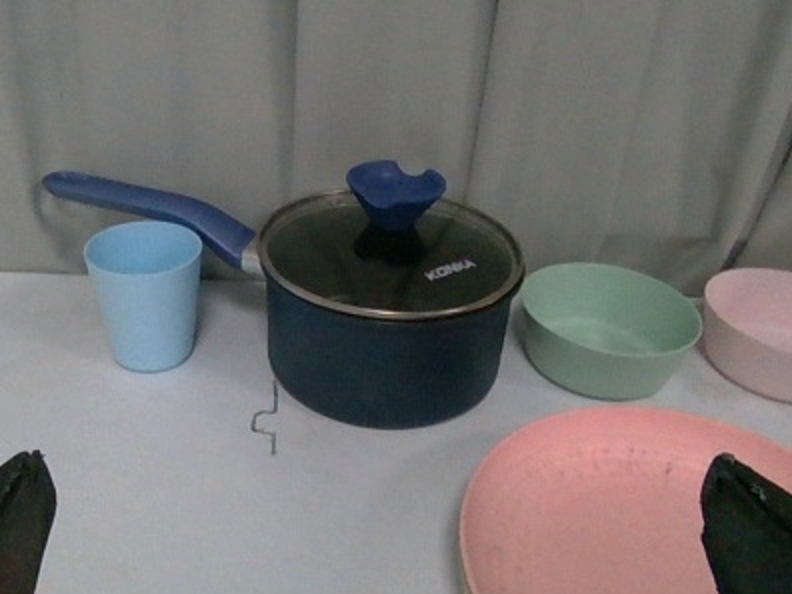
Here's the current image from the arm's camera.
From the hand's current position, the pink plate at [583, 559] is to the right.
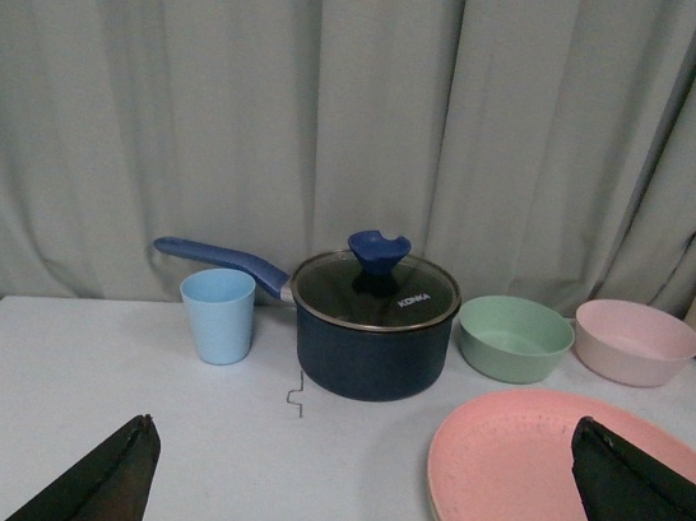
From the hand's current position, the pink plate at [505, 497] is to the right.
